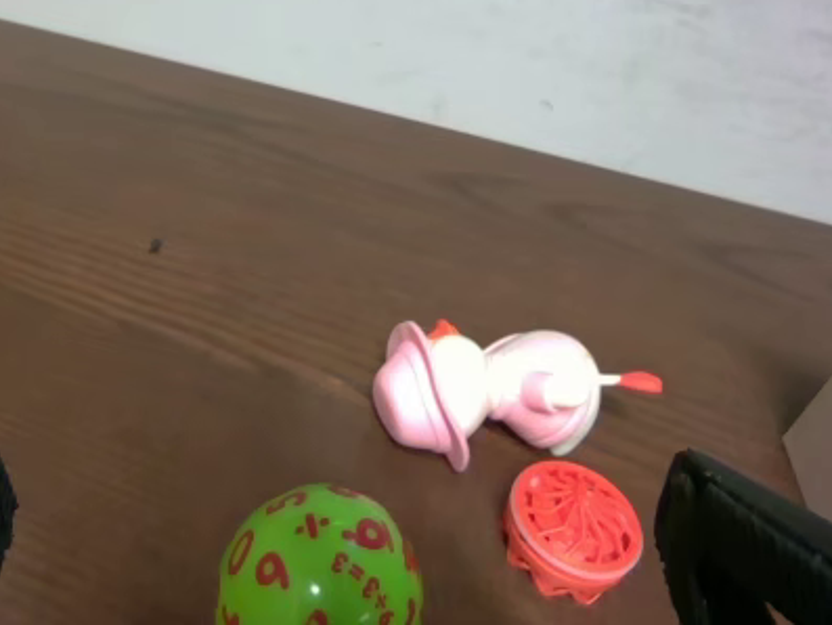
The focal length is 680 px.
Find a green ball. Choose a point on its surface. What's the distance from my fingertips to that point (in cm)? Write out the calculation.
Where the fingertips would meet: pixel (316, 489), depth ~ 9.5 cm
Green ball: pixel (321, 569), depth ~ 19.2 cm
Forward = object depth - fingertip depth = 19.2 - 9.5 = 9.7 cm
Right of the fingertips ~ 0.0 cm
Down from the fingertips ~ 5.7 cm
Straight-line distance = sqrt(forward**2 + right**2 + down**2) = sqrt(9.7**2 + 0.0**2 + 5.7**2) = 11.3 cm
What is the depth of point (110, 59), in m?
0.636
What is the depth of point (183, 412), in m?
0.313
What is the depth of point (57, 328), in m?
0.344
